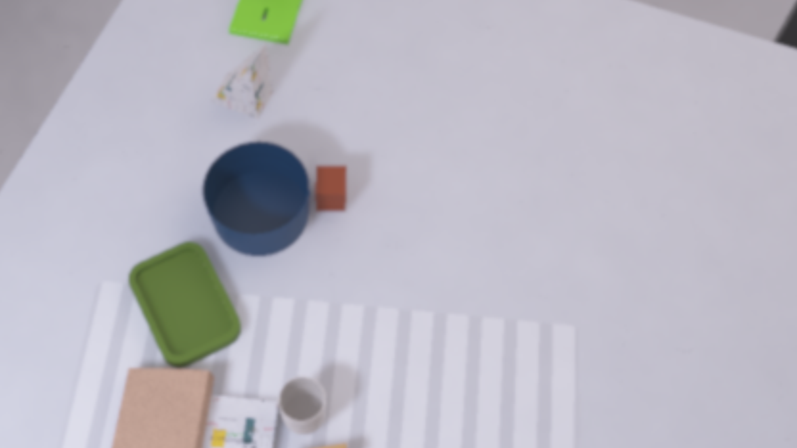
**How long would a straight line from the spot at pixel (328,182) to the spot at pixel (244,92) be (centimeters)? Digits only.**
16

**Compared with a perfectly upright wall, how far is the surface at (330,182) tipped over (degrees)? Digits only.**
89

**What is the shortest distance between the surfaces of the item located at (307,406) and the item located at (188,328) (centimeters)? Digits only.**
9

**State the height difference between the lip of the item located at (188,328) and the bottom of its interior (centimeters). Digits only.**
1

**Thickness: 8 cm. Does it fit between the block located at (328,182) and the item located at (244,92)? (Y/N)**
Y

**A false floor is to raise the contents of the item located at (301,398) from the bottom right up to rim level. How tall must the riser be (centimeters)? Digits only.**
5

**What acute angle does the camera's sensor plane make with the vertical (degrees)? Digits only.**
63

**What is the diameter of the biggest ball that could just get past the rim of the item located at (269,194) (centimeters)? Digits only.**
12

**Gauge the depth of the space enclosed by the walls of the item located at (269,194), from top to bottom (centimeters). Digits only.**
6

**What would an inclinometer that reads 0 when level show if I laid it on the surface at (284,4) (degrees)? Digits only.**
0

